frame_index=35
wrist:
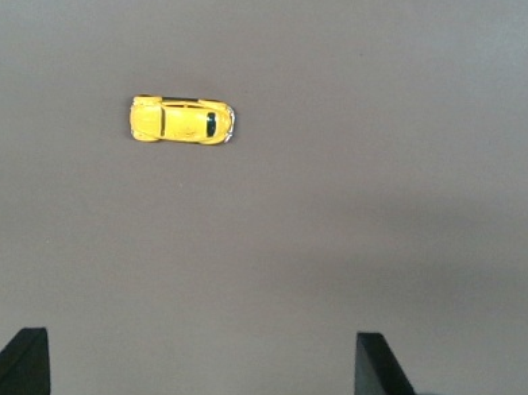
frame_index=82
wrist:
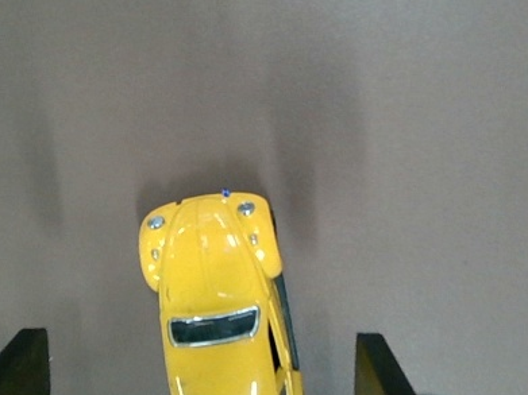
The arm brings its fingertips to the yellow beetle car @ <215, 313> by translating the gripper 0.3 centimeters to the right, 0.9 centimeters up and 0.2 centimeters forward.
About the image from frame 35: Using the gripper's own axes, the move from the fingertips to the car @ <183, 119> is 4.4 centimeters to the left, 5.1 centimeters up and 37.6 centimeters forward.
